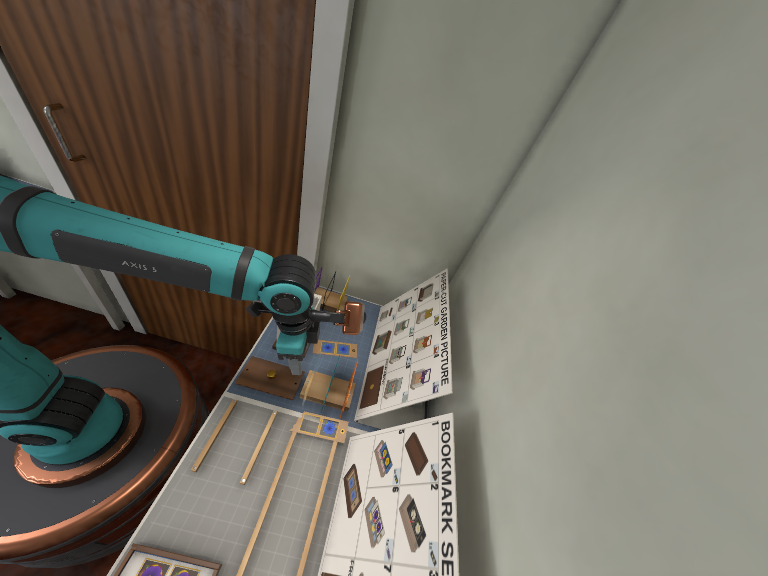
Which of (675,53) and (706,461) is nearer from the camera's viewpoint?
(706,461)

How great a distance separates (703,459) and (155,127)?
119.7 cm

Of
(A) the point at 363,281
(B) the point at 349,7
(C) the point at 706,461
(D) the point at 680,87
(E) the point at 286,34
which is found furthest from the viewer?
(A) the point at 363,281

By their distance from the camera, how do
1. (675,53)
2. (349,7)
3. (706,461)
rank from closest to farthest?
(706,461)
(675,53)
(349,7)

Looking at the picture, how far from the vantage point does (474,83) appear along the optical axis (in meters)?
0.612

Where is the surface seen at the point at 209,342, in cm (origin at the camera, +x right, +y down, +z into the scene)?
(-95.0, 29.7, 146.9)

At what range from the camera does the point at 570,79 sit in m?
0.582

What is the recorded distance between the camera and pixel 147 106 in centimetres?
72.5

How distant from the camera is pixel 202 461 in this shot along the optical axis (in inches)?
22.14

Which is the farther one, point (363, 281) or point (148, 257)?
point (363, 281)

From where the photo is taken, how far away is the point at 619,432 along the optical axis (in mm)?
273

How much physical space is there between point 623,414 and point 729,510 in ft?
0.297

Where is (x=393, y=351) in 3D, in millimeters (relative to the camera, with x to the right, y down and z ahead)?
(27, 182, 773)

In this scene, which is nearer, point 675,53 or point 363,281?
point 675,53

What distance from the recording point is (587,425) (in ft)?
1.012

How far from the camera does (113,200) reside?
3.107 feet

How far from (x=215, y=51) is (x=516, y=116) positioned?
71.7 centimetres

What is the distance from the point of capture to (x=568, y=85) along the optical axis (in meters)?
0.589

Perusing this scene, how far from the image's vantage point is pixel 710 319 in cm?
23.1

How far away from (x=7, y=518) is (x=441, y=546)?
106.9 centimetres

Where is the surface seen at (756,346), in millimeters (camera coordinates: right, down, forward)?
(277, 43, 201)

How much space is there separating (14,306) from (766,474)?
2.519m

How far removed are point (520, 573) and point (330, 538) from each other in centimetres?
35.8
